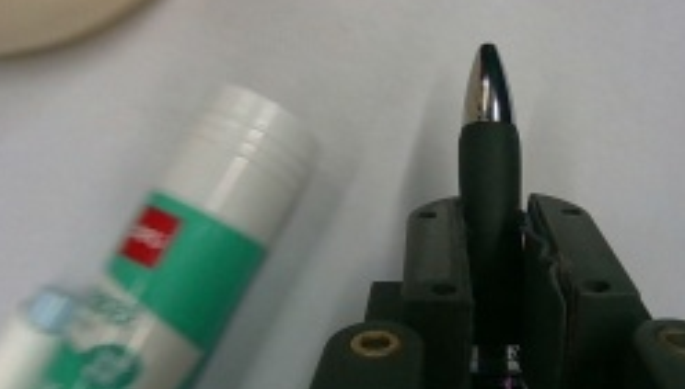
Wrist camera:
Query: Distance of point [81, 86] from camera < 20 centimeters?
Result: Yes.
Query: How far is point [81, 86] away from point [418, 86]?
Result: 8.2 centimeters.
Query: If I'm looking through this camera, how far away is point [526, 343]?
Result: 9.1 centimeters.
Query: Is point [34, 329] less than 30 centimeters from the camera?
Result: Yes.
Query: What's the camera's distance to point [418, 86]?
Result: 14.7 centimeters.
Query: Report the depth value at point [167, 230].
Result: 11.6 centimeters.
